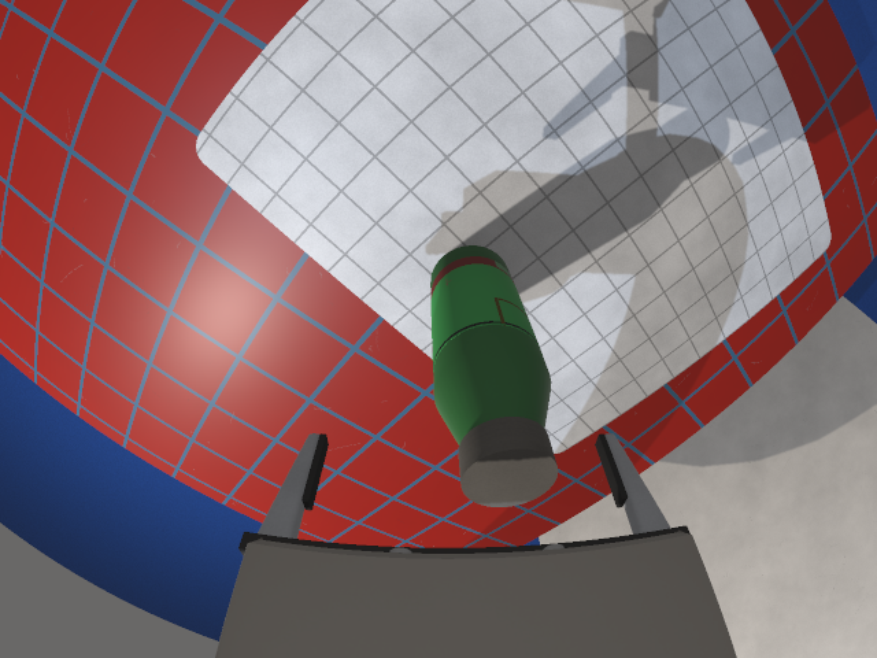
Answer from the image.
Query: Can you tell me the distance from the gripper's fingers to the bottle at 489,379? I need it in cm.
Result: 2 centimeters
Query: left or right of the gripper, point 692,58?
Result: right
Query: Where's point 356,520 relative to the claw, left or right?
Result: left
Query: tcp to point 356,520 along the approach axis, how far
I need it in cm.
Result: 12 centimeters
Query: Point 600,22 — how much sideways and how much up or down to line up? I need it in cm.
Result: right: 7 centimeters, up: 14 centimeters
